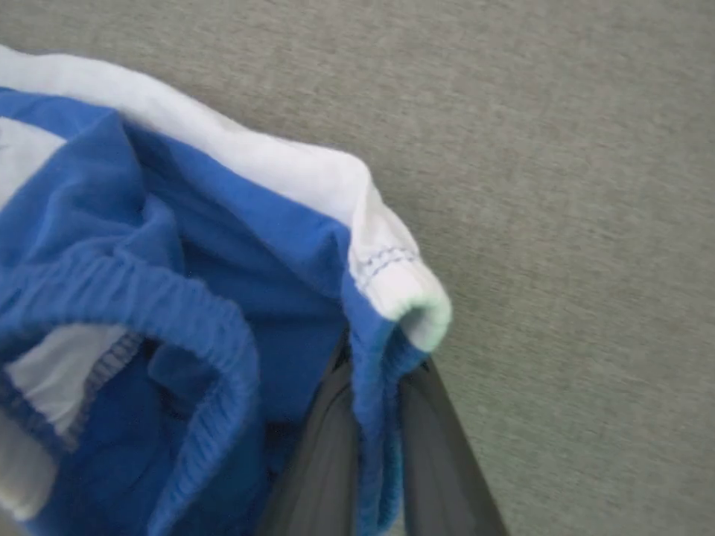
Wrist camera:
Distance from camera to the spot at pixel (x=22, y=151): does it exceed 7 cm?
Yes.
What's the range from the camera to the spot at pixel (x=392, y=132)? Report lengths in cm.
About 13.3 cm.
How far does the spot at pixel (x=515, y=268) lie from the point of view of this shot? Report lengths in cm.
About 12.7 cm.
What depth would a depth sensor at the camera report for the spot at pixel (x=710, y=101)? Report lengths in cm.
About 12.8 cm.
